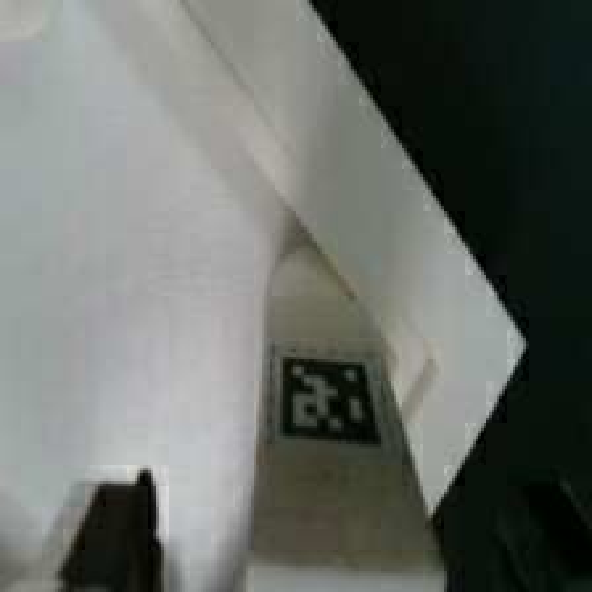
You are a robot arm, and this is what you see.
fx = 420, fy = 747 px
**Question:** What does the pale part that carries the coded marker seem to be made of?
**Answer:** Probably plastic

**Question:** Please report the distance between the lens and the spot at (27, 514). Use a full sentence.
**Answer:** The camera is separated from the spot at (27, 514) by 16.1 centimeters.

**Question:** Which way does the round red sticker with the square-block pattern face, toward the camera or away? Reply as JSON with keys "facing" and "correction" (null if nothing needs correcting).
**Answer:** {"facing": "toward the camera", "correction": "The sticker is square and black and white, not round and red."}

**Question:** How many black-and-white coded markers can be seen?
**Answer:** Just one

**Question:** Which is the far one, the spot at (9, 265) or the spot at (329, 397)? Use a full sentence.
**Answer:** Ranking the spot at (9, 265) and the spot at (329, 397) by depth, the farther comes out as the spot at (9, 265).

